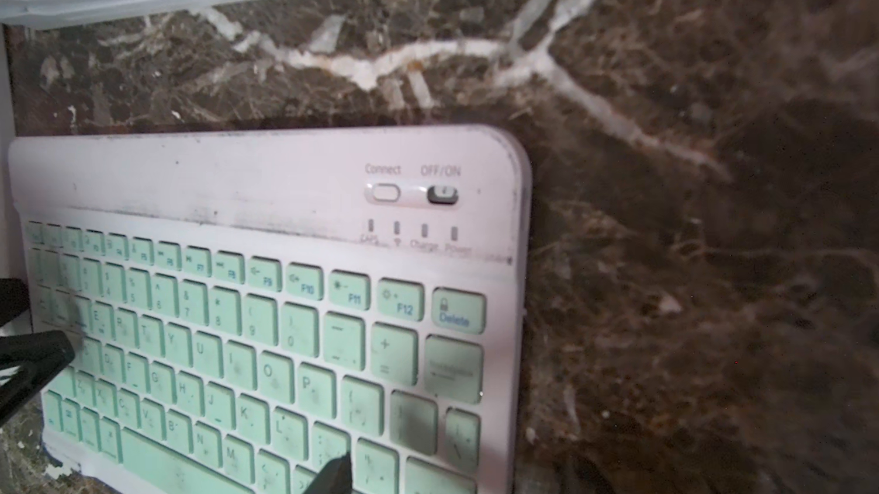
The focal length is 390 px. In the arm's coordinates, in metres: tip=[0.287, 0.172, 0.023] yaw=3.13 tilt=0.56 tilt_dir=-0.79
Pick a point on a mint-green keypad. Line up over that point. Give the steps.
Mint-green keypad: pixel (343, 330)
Going straight down, the gripper lands at: (458, 470)
Error right in the picture ~ -0.034 m
Error up in the picture ~ 0.030 m
Picture right, in the arm's axes = (cos(yaw), sin(yaw)) = (cos(3.13), sin(3.13)) = (-1.000, 0.012)
Picture up, in the arm's axes = (-sin(yaw), cos(yaw)) = (-0.012, -1.000)
Move = error right * picture right + error up * picture up = -0.034 * (-1.000, 0.012) + 0.030 * (-0.012, -1.000) = (0.034, -0.030) m
New position = tip + move = (0.287, 0.172) + (0.034, -0.030) = (0.321, 0.142) m
Length of the move = sqrt(0.034**2 + (-0.030)**2) = 0.045 m
Lined up to begin with (within 0.02 m)? 0.045 >= 0.02, so no
